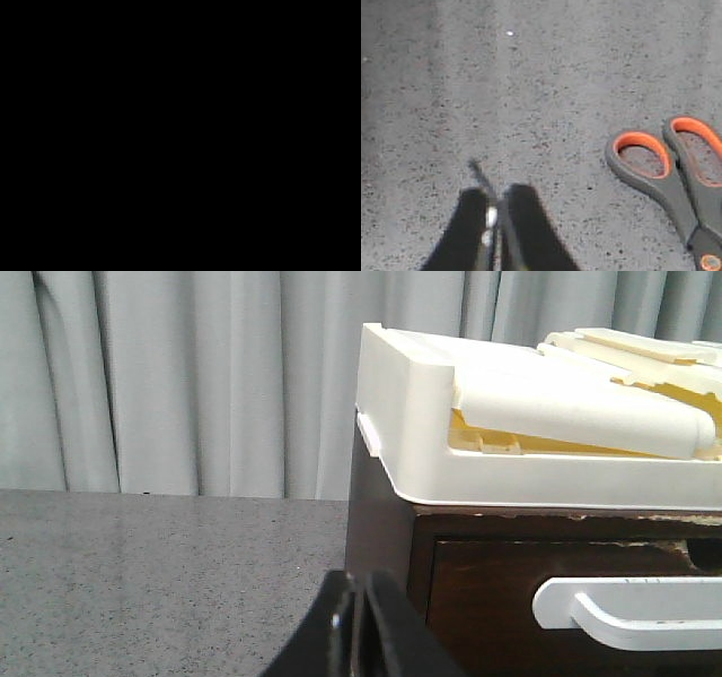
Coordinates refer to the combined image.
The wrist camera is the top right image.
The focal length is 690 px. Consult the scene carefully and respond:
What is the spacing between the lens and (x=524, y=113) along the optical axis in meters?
0.484

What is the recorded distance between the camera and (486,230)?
0.097 metres

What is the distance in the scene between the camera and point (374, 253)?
1.281ft

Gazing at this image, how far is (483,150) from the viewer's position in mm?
455

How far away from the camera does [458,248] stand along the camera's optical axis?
0.296 feet

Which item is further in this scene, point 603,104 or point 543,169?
point 603,104

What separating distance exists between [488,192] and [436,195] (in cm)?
3.3

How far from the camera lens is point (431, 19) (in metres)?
0.575

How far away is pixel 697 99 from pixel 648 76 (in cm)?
4.0

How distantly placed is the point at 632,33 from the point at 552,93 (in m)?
0.104

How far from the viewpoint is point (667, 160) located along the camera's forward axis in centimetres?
43.7

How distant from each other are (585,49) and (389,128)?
16.9cm

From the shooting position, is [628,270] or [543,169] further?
[543,169]

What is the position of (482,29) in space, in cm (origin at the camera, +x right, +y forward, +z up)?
(-4.8, 56.3, 8.6)

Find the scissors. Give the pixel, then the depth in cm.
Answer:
[699,212], 40.9 cm

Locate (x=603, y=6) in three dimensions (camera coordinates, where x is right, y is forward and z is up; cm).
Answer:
(5.4, 59.4, 11.1)

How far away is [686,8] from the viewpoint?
0.591 metres

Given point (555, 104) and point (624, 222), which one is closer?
point (624, 222)
